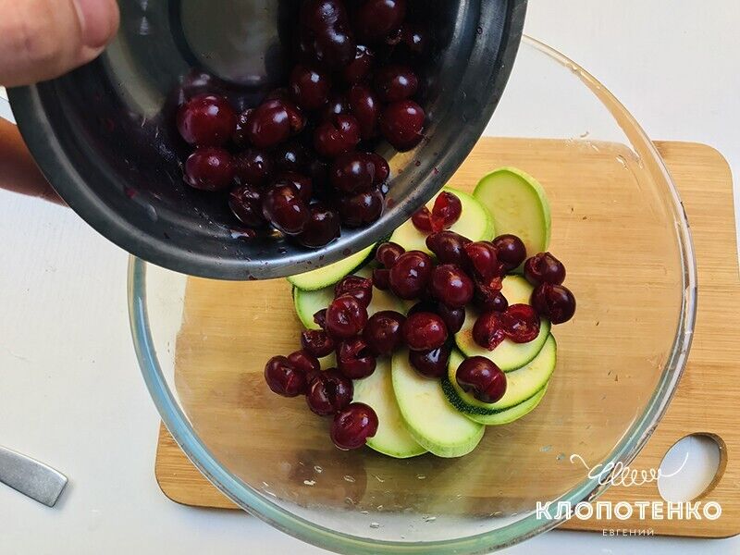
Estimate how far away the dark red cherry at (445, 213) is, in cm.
33.5
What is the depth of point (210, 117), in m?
0.227
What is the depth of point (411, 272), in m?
0.305
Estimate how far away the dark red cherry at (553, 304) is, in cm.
31.4
